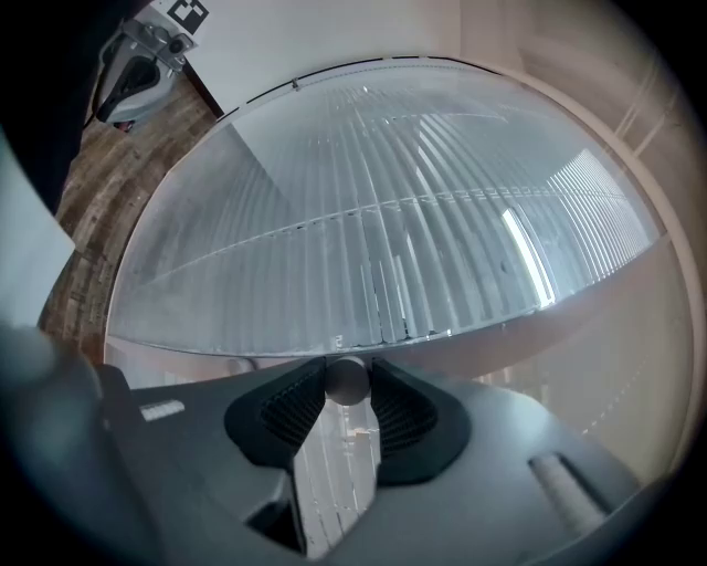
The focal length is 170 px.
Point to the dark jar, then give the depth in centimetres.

This image doesn't seem to have a dark jar in it.

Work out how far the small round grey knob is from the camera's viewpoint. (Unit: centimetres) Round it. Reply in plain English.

11 cm.

